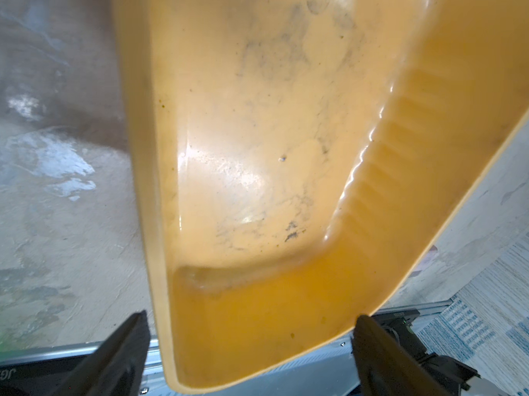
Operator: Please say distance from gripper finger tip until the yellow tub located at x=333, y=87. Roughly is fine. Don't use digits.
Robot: one hundred eighteen millimetres
